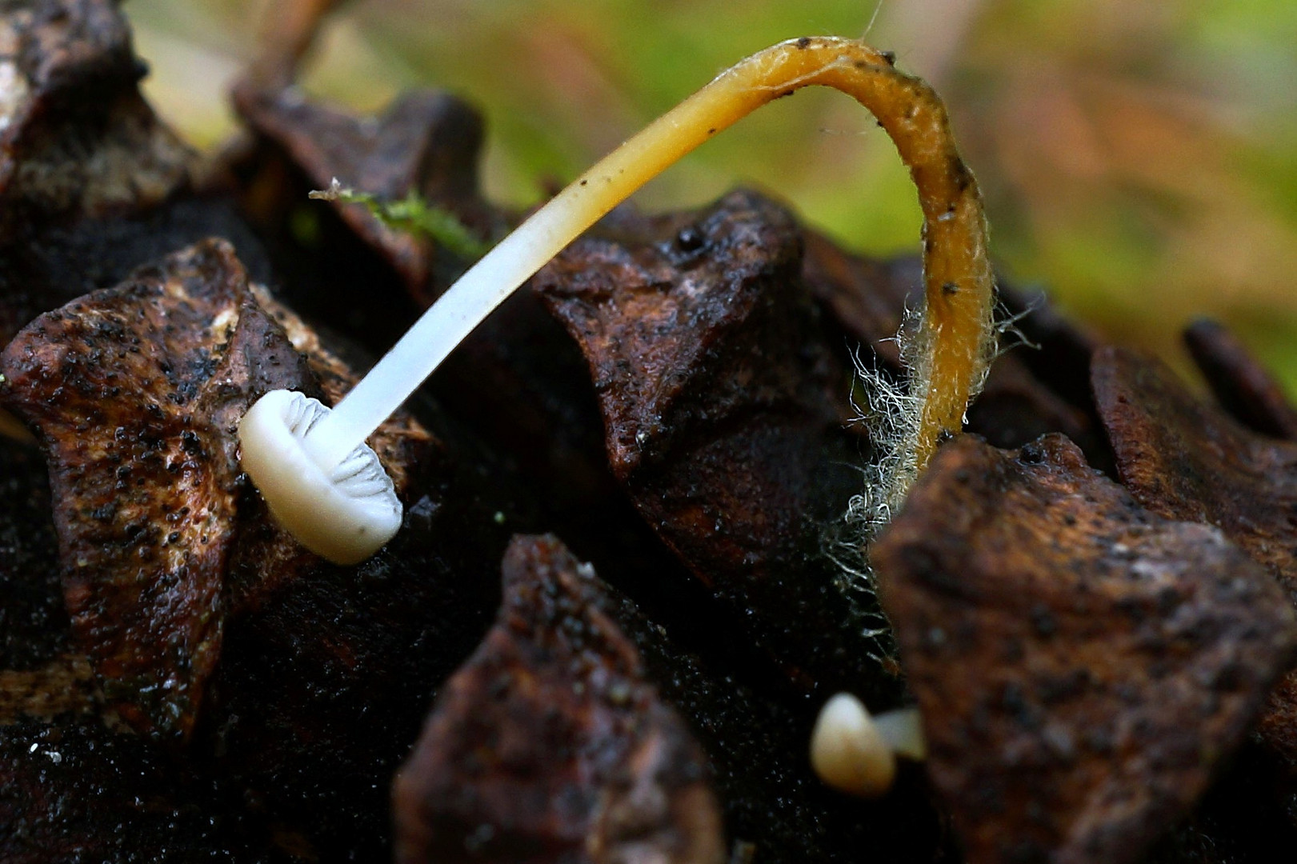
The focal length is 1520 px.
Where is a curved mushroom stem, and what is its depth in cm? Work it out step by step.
Pixel: (670, 140)
Opposite edges: (254, 478), (975, 192)
Span in the image = sqrt((975 - 254)**2 + (478 - 192)**2) = 776 px
True span ~ 2.8 cm
Depth = focal length * true span / span in the image = 1520 * 2.8 / 776 = 5.5 cm
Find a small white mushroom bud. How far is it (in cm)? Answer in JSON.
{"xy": [862, 745], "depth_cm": 5.0}
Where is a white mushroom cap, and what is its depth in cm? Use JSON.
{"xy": [315, 490], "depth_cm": 5.0}
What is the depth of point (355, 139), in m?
0.07
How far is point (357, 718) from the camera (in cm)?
5.3
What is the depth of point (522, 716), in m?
0.04
